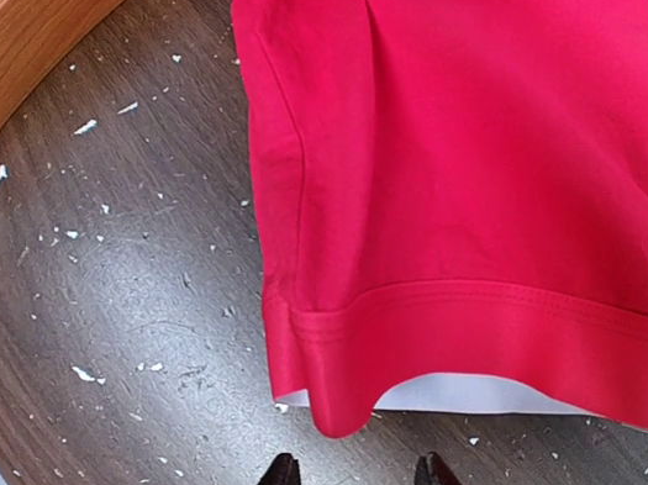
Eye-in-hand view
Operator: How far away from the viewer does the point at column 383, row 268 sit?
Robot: It's 4.8 inches away.
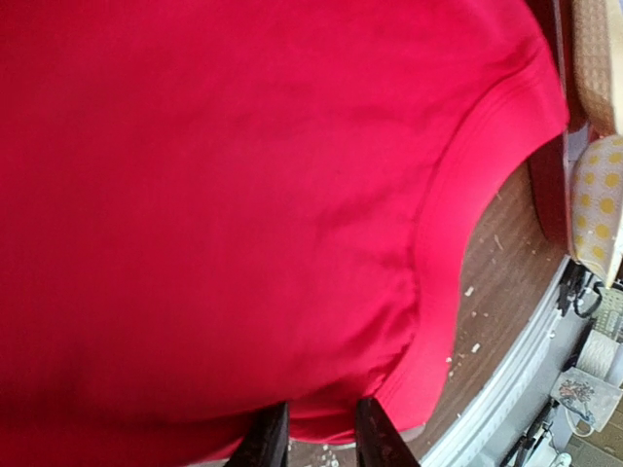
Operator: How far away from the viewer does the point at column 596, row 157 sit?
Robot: It's 6.2 inches away.
